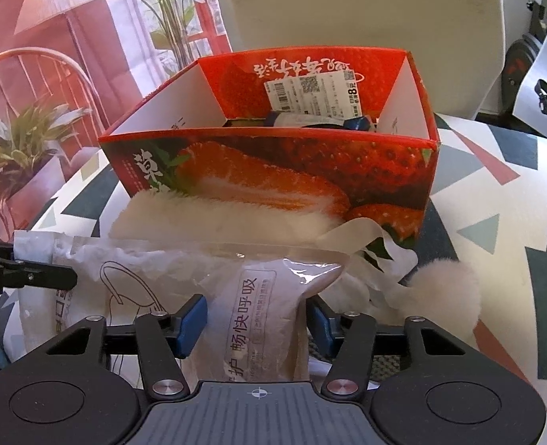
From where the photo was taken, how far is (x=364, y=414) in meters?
0.048

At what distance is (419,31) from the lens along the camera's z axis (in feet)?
1.041

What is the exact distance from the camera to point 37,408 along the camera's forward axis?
36 mm

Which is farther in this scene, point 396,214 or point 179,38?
point 179,38

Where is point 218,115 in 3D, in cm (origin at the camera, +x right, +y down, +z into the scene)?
(-8.6, -17.1, 44.8)

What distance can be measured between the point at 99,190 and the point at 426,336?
19.60 inches

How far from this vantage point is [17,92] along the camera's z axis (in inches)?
13.55

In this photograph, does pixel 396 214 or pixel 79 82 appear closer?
pixel 396 214

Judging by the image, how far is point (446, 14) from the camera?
0.906 feet

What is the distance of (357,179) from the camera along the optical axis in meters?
0.203

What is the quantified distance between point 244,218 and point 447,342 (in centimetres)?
19.3

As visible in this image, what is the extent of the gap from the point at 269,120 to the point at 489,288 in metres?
0.313

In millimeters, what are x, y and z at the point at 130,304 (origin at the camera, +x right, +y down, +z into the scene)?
(-88, 51, 164)

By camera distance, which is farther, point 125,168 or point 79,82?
point 79,82

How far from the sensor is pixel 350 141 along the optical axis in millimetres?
182

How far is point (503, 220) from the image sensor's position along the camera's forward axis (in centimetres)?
26.2

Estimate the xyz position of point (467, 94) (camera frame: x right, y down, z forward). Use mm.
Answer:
(343, -225, 402)

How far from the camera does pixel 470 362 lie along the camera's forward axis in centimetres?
5.8

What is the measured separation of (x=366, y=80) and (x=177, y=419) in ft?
1.323

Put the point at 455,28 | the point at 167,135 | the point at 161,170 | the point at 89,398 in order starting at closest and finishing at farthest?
the point at 89,398
the point at 167,135
the point at 161,170
the point at 455,28

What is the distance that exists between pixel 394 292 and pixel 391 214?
59mm

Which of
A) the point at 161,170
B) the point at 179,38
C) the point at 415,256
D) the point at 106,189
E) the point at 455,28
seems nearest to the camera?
the point at 415,256

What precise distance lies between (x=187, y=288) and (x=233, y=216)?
0.342ft
